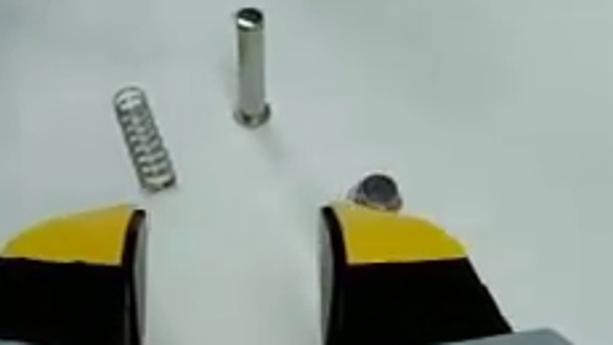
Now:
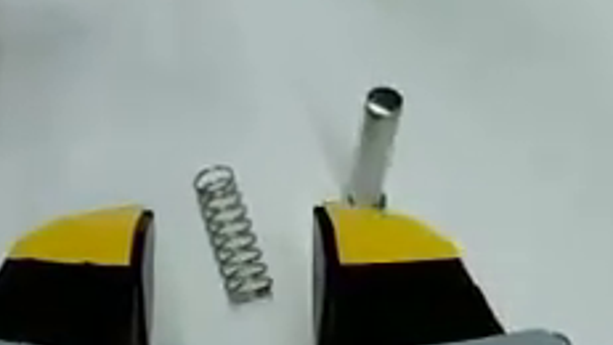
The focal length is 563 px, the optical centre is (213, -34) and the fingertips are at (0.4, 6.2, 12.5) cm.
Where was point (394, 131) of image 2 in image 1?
[261, 42]
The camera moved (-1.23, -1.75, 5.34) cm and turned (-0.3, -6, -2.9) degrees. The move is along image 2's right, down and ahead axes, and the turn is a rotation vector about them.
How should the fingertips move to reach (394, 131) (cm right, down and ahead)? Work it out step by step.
In image 1: (261, 42)
Lens distortion: too large to triangulate
Depth ≈ 16.1 cm
Right of the camera ≈ 5.5 cm
Down from the camera ≈ 5.1 cm
From the fingertips = (right, down, depth) − fingertips = (5.5, 5.1, 16.1) − (0.4, 6.2, 12.5) = (5.1, -1.1, 3.6) cm
If I closed now, would that point be between the fingertips? no
